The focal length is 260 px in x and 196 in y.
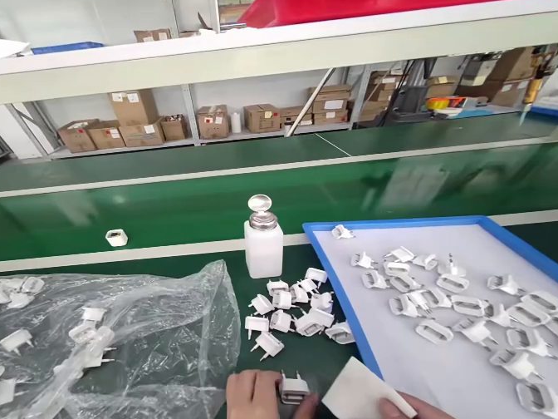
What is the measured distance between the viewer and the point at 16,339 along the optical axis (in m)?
0.31

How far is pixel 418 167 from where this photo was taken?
1.83 m

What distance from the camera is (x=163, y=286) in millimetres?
370

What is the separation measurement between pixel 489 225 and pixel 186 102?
310.9 cm

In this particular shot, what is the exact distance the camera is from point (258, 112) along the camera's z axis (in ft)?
10.43

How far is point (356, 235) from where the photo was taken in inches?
22.74

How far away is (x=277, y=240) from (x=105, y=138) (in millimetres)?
3252

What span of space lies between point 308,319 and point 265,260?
0.12 m

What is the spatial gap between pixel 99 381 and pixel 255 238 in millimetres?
332

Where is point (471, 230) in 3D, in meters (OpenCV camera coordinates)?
(0.356, 0.054, 0.602)

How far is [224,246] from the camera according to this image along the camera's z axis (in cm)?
52.2

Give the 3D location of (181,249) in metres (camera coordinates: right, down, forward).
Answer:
(-0.196, 0.110, 0.499)

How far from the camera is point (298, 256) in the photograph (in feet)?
2.23

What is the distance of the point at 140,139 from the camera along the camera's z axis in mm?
2791

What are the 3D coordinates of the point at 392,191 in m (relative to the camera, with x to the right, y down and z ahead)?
(0.773, -0.168, 2.095)

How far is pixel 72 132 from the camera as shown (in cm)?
265.1
